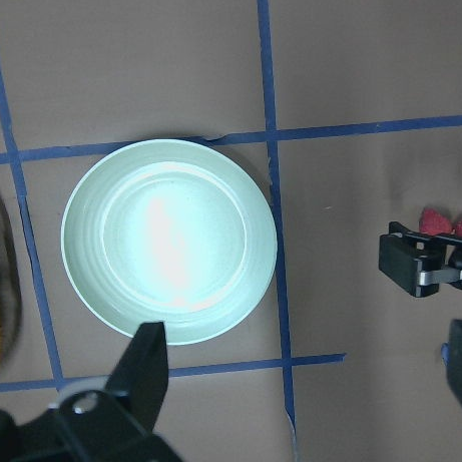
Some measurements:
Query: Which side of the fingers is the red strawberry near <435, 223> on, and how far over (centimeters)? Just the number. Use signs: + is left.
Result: -13.6
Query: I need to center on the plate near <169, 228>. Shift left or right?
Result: left
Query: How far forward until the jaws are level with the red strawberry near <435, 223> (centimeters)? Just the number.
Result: 28.8
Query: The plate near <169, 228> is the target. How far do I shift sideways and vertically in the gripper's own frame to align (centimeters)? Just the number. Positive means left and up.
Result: [11.6, -3.0]
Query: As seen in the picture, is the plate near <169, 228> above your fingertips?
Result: yes
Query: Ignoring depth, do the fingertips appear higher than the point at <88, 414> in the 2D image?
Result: yes
